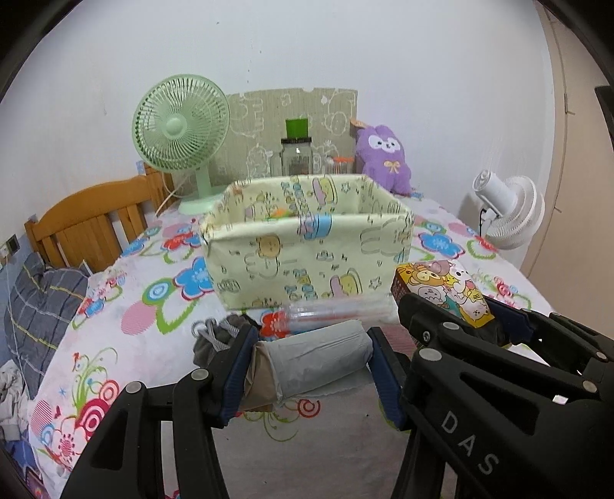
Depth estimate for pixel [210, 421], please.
~0.061 metres
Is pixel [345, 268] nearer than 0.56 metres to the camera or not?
yep
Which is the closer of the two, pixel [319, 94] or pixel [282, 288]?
pixel [282, 288]
